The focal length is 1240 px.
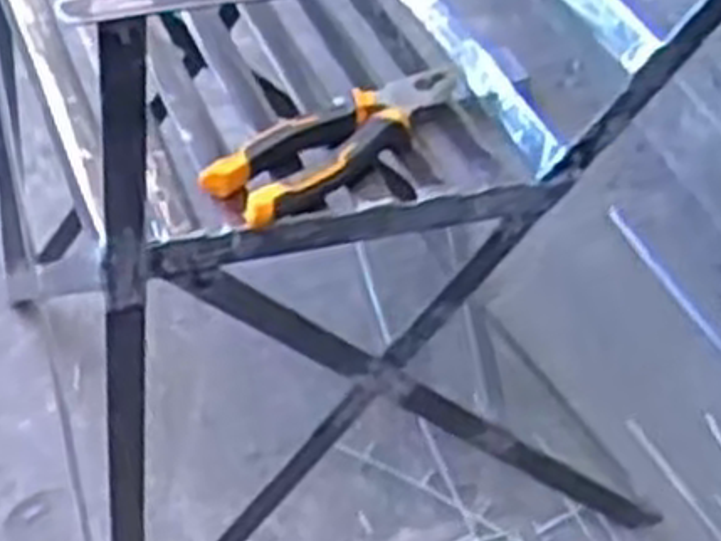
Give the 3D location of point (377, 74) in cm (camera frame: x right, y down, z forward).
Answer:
(1.1, -13.3, 84.0)

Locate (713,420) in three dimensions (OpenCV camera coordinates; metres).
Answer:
(0.332, 0.142, 1.191)

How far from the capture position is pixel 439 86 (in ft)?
2.58

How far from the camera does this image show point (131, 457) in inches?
30.85

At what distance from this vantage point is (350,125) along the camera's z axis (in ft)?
2.47

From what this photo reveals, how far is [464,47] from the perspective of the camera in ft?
2.73

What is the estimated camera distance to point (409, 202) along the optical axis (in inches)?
29.19

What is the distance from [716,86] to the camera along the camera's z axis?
4.511 ft

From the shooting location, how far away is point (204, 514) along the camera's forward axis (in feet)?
3.50

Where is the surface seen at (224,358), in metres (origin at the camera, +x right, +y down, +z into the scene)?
(-0.130, 0.083, 1.167)

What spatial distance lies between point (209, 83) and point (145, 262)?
16.4 centimetres

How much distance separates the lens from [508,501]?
108.1 cm

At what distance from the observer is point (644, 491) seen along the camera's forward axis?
111.4 cm

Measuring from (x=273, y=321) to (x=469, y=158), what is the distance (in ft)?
0.52
